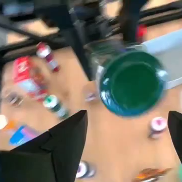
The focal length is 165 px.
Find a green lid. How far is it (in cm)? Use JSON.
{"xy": [131, 88], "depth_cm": 10.6}
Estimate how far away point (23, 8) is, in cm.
14.4
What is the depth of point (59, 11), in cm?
13.9
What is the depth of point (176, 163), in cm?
39.7
